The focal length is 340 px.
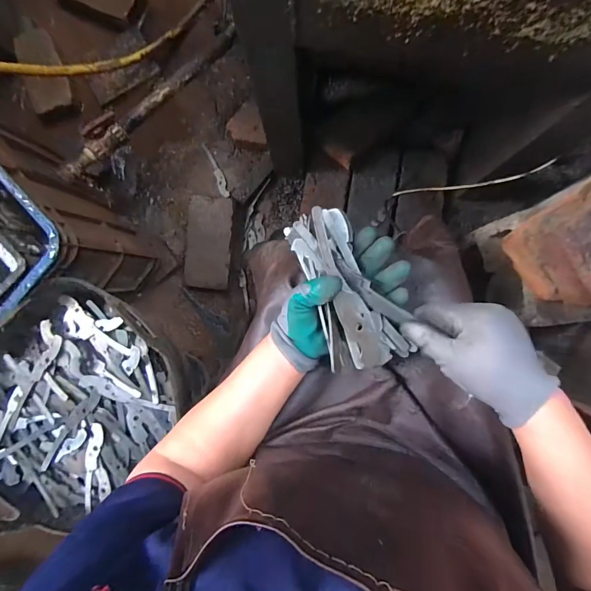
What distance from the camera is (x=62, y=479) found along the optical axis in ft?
2.019

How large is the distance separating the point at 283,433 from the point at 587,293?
16.14 inches

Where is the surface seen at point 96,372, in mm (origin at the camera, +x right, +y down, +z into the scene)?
(-358, 139, 606)

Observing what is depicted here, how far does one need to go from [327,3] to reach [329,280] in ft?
1.071

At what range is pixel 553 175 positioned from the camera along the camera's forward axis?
2.892 feet

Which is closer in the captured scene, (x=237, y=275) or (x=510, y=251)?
(x=510, y=251)

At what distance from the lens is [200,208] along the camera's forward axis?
0.871m

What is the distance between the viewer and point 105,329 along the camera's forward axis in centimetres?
60.7

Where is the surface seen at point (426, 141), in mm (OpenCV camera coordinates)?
(336, -394, 865)

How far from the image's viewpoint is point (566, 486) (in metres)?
0.277

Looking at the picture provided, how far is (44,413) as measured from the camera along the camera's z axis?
1.910 feet

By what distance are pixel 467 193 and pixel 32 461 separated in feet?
3.573

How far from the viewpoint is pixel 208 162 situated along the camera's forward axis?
3.074 ft

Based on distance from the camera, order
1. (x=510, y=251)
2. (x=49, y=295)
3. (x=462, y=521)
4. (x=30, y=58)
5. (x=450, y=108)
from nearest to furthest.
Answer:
(x=462, y=521) < (x=510, y=251) < (x=49, y=295) < (x=450, y=108) < (x=30, y=58)

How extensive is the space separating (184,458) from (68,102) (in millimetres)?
1126

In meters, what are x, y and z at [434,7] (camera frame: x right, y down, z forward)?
(0.153, -0.315, 0.369)

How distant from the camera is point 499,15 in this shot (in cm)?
36.9

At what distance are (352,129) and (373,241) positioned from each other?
24.49 inches

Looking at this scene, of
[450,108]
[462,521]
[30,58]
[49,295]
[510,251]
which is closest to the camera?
[462,521]

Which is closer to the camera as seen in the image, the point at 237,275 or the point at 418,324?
the point at 418,324

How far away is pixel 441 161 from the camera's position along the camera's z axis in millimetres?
863

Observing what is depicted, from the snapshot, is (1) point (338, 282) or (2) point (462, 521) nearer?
(2) point (462, 521)

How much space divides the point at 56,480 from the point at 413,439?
0.637m
